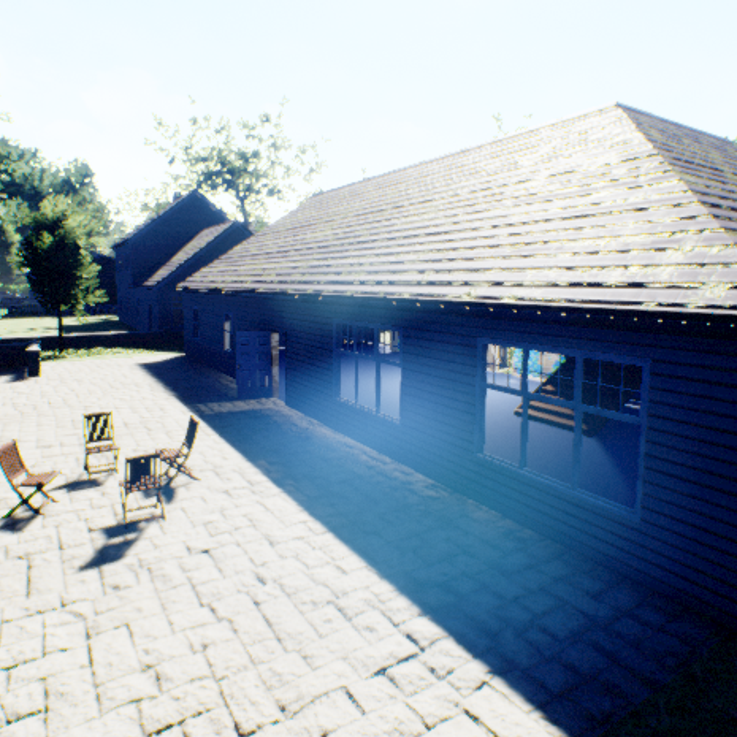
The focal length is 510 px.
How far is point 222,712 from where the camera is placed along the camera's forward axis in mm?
4632

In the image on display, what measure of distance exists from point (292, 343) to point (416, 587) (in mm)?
9530

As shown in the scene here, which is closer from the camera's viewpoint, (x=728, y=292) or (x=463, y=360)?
(x=728, y=292)

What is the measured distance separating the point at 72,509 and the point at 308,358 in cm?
693

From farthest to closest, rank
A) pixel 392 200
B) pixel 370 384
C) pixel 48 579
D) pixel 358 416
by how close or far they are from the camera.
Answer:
pixel 370 384, pixel 392 200, pixel 358 416, pixel 48 579

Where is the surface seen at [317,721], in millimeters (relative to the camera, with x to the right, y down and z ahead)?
(-438, 3021, 4545)

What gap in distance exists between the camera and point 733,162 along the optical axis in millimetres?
11239

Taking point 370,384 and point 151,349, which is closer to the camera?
point 370,384

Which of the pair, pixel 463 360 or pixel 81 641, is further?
pixel 463 360

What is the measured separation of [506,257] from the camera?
863 cm

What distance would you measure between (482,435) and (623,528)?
2647 millimetres

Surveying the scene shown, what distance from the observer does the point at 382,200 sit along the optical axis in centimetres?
1610

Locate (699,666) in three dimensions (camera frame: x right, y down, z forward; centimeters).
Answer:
(328, 293, 522)

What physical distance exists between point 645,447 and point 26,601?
25.1ft

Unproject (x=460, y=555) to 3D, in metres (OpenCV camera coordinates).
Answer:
(1.28, 2.57, 7.21)

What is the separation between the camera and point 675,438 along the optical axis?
5.97 m

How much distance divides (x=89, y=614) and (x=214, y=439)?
6.44 meters

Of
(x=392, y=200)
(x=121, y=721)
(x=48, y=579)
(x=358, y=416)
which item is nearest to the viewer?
(x=121, y=721)

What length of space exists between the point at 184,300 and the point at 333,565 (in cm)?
2164

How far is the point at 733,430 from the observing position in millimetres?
5468

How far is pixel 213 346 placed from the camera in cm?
2190

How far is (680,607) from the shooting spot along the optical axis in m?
6.12

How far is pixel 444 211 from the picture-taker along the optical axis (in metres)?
12.1
